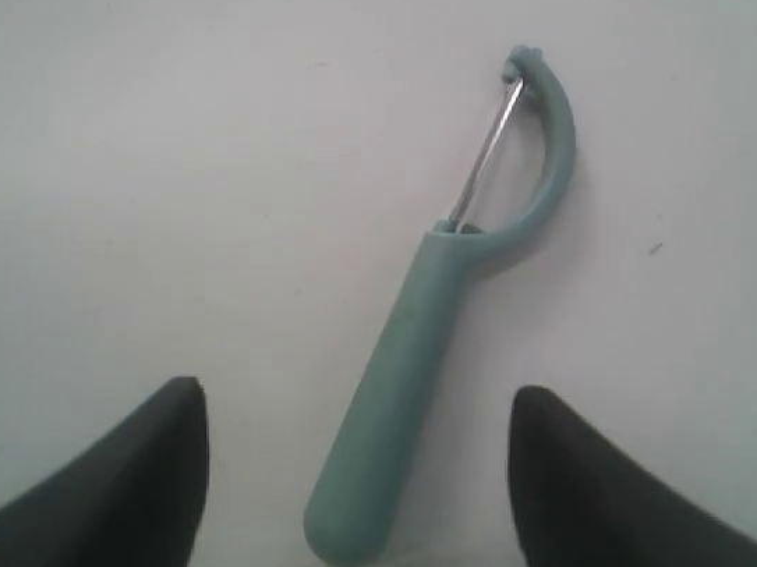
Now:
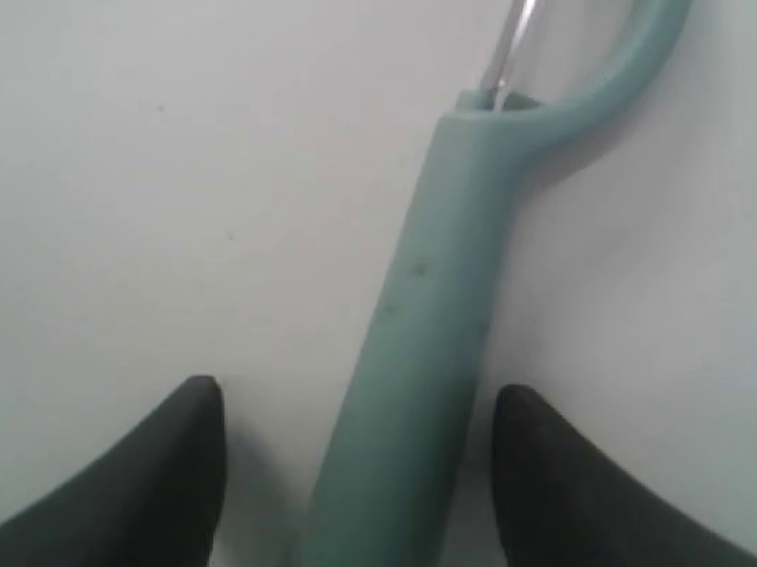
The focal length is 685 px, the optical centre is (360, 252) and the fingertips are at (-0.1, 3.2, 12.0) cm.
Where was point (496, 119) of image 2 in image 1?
[457, 237]
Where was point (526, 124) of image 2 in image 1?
[474, 242]
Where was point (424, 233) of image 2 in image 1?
[411, 291]
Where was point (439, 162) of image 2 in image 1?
[422, 255]
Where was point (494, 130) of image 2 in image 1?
[455, 244]
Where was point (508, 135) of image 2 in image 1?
[463, 248]
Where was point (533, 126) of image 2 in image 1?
[478, 243]
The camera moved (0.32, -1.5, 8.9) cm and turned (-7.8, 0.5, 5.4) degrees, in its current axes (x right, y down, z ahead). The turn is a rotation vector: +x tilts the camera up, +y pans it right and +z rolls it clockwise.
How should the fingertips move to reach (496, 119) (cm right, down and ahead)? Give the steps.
Match in image 1: (457, 237)
Lens distortion: small
Corrected for the turn = (457, 237) rotated by (7.8, -0.5, -5.4) degrees = (446, 134)
Disparity in x = 446 - 496 = -50 px
Pixels from centre = 446 - 360 = 86 px
Depth = (focal length * move right - pixels from centre * move ahead) / disparity = (685 * 0.32 - 86 * 8.9) / (-50) = (219.2 - 765.4) / (-50) = -546.2 / (-50) = 10.9 cm
Right of the camera = (x - centre x) * depth / focal length = (496 - 360) * 10.9 / 685 = 2.2 cm
Down from the camera = (y - centre y) * depth / focal length = (119 - 252) * 10.9 / 685 = -2.1 cm
Offset = (right, down, depth) - fingertips = (2.2, -2.1, 10.9) - (-0.1, 3.2, 12.0) = (2.3, -5.3, -1.1) cm
Between the fingers? no
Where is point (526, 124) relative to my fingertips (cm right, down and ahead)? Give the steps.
Match in image 1: (474, 242)
Lens distortion: small
Corrected for the turn = (474, 242) rotated by (7.8, -0.5, -5.4) degrees = (463, 138)
Disparity in x = 463 - 526 = -63 px
Pixels from centre = 463 - 360 = 103 px
Depth = (focal length * move right - pixels from centre * move ahead) / disparity = (685 * 0.32 - 103 * 8.9) / (-63) = (219.2 - 916.7) / (-63) = -697.5 / (-63) = 11.1 cm
Right of the camera = (x - centre x) * depth / focal length = (526 - 360) * 11.1 / 685 = 2.7 cm
Down from the camera = (y - centre y) * depth / focal length = (124 - 252) * 11.1 / 685 = -2.1 cm
Offset = (right, down, depth) - fingertips = (2.7, -2.1, 11.1) - (-0.1, 3.2, 12.0) = (2.8, -5.3, -0.9) cm
Between the fingers? no
